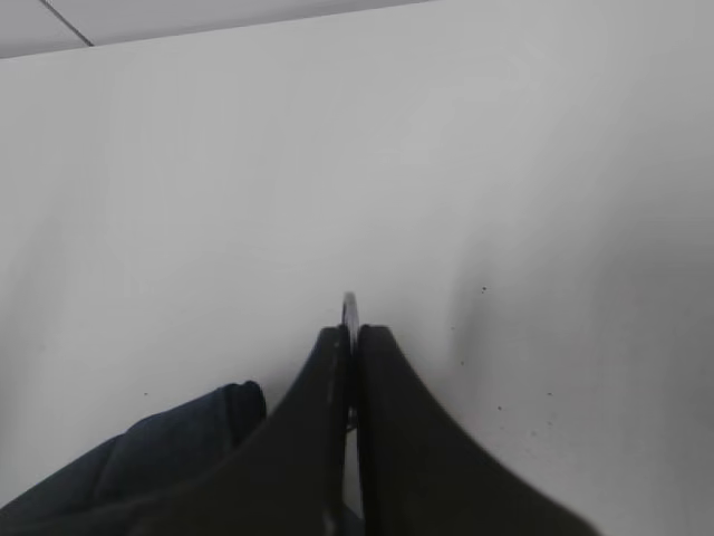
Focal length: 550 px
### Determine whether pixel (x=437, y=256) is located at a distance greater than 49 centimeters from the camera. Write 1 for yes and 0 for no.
0

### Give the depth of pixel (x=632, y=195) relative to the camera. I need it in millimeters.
220 millimeters from the camera.

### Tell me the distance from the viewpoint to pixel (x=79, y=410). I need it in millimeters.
284 millimeters.

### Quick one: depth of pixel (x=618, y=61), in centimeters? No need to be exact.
24 centimeters from the camera.

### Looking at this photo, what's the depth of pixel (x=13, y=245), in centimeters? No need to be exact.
36 centimeters from the camera.

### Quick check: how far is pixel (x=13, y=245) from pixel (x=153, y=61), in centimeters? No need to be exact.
15 centimeters or so.

